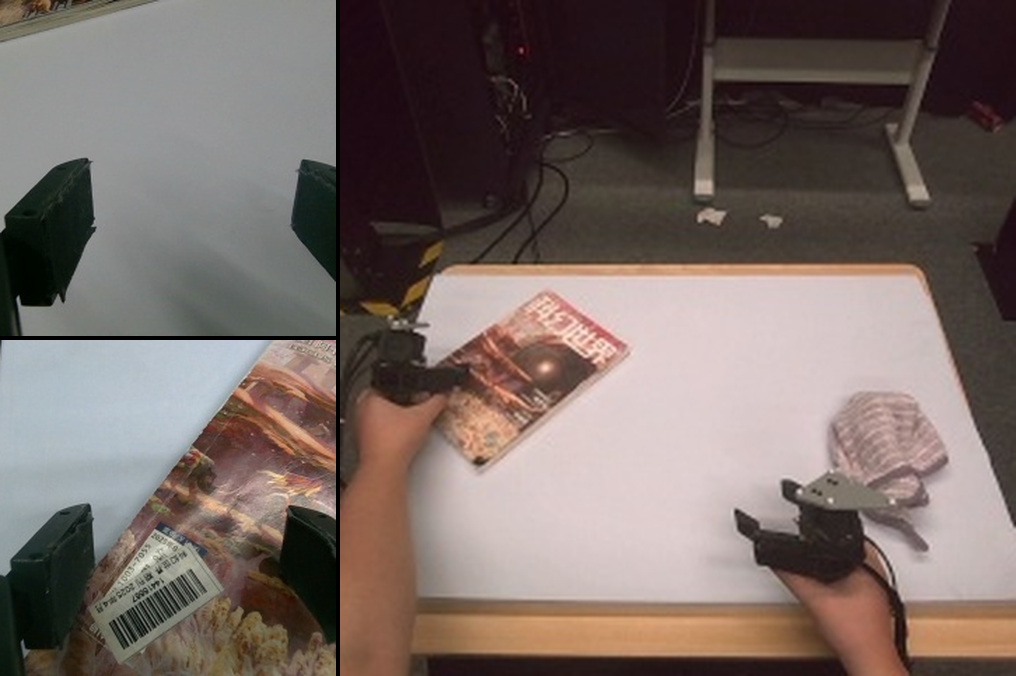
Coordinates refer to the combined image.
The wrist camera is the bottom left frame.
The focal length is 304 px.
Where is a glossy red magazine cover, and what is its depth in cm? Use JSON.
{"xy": [294, 480], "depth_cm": 12.2}
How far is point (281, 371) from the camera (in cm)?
14.8
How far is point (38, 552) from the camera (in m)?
0.067
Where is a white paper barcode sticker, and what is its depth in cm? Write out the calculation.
Location: (156, 598)
Edge pixels: (103, 636), (204, 564)
Size in pixels = √((204 - 103)² + (636 - 564)²) = 124 px
Real size ≈ 4.1 cm
Distance from the camera = focal length · real size / size in pixels = 304 · 4.1 / 124 = 10.1 cm
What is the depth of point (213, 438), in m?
0.129
